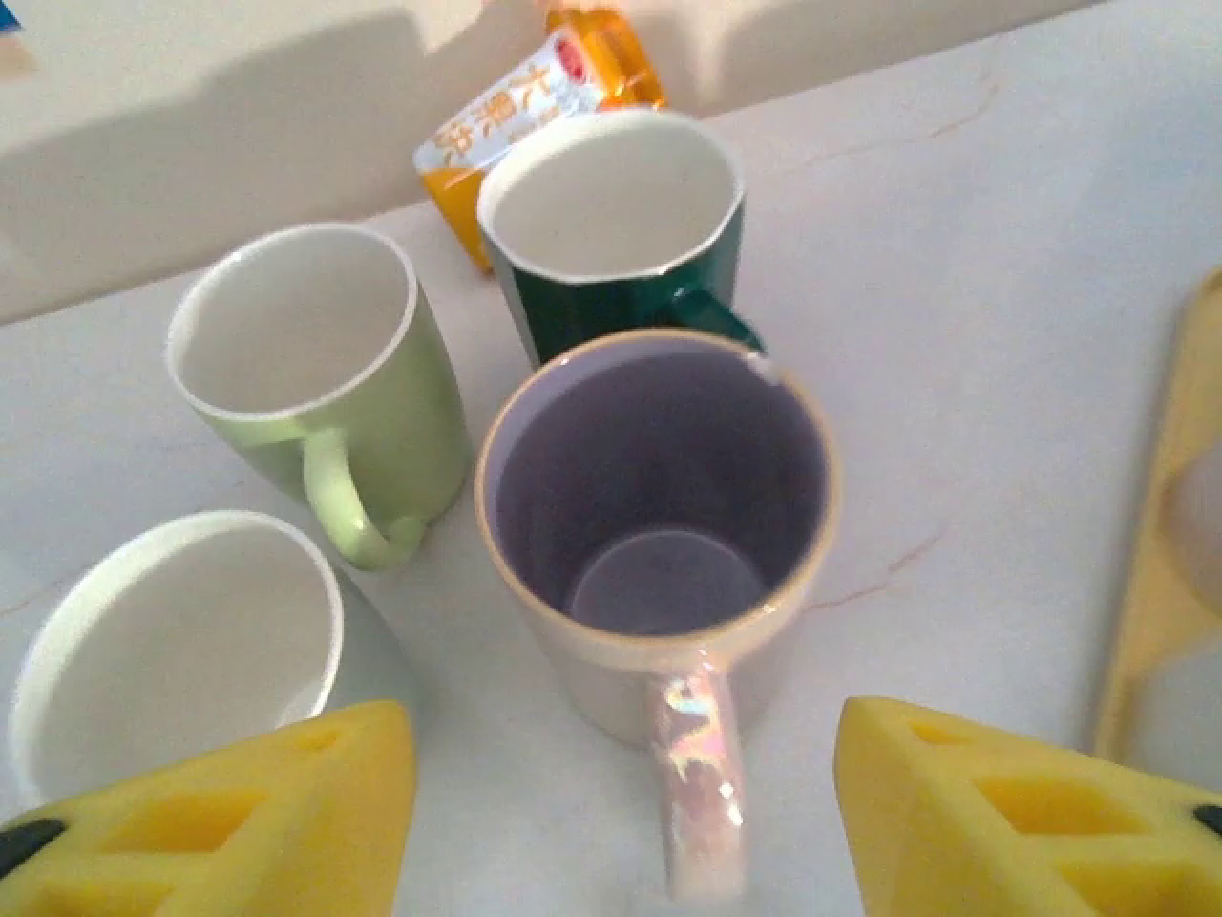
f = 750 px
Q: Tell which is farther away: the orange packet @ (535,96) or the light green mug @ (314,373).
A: orange packet
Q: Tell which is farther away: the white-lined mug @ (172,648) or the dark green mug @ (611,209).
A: dark green mug
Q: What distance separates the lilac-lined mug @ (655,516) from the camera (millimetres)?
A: 275
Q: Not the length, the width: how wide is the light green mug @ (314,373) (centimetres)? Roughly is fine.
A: 8
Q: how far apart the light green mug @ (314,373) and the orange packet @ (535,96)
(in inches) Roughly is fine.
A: 6
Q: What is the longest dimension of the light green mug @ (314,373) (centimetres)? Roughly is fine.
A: 12
